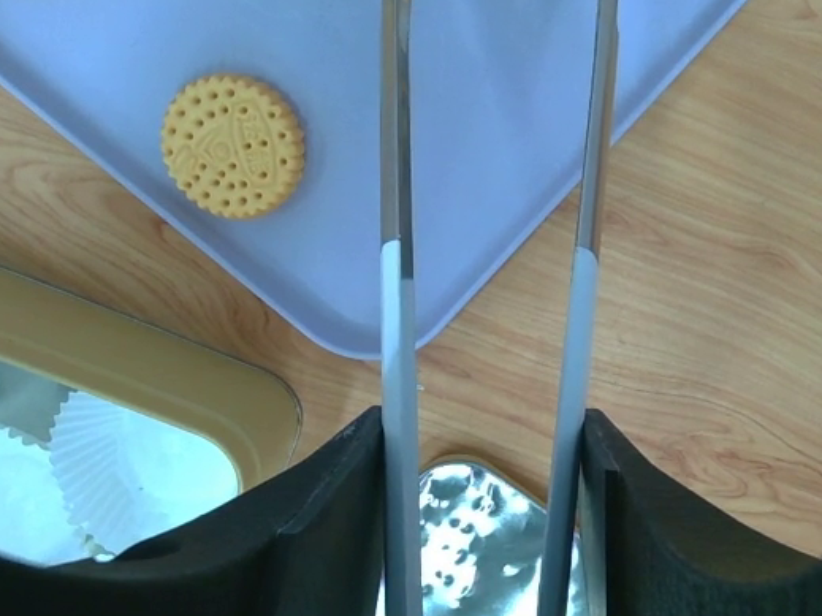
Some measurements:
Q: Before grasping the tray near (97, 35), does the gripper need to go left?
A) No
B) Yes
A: B)
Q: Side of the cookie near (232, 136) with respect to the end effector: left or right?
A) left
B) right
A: A)
